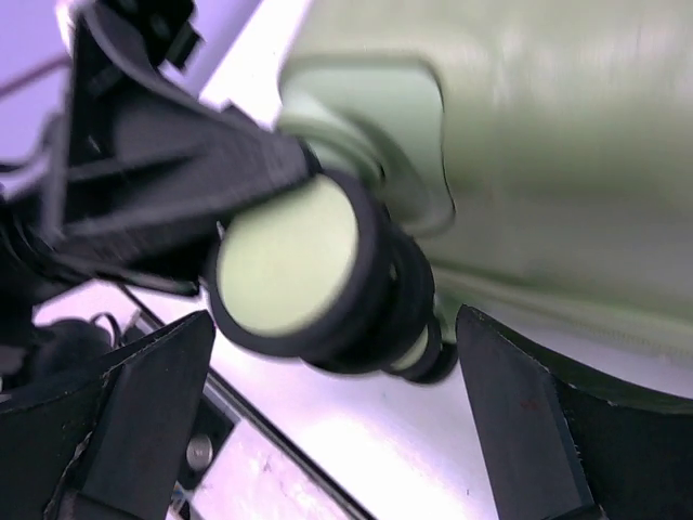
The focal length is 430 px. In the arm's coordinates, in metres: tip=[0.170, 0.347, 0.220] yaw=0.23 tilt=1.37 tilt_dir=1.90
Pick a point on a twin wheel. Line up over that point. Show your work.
Twin wheel: pixel (316, 281)
Where the gripper would land: (333, 318)
Error right in the image: about 0.013 m (measured in the arm's xy plane; from this camera angle, the point appears left of the landing spot)
Error up in the image: about -0.002 m
Image right, in the arm's axes = (cos(yaw), sin(yaw)) = (cos(0.23), sin(0.23)) = (0.974, 0.228)
Image up, in the arm's axes = (-sin(yaw), cos(yaw)) = (-0.228, 0.974)
Move = error right * image right + error up * image up = 0.013 * (0.974, 0.228) + (-0.002) * (-0.228, 0.974) = (0.013, 0.001) m
Target = tip + move = (0.170, 0.347) + (0.013, 0.001) = (0.183, 0.348) m
Distance to move = sqrt(0.013^2 + 0.001^2) = 0.013 m
Lined up to begin with (within 0.02 m)? 0.013 < 0.02, so yes
